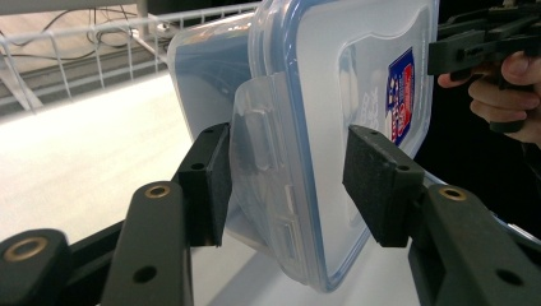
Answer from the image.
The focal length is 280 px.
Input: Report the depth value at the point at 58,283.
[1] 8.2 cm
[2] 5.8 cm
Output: 2
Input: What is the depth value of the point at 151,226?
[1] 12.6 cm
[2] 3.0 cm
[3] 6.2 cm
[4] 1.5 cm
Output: 3
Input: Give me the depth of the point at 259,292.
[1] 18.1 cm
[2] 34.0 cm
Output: 2
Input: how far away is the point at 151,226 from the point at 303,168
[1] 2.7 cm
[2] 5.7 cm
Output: 2
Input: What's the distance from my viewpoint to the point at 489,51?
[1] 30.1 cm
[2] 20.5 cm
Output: 2
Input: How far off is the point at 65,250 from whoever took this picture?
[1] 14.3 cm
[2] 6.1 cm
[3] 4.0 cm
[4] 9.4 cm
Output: 2
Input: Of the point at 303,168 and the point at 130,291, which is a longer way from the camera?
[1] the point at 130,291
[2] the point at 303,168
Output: 2
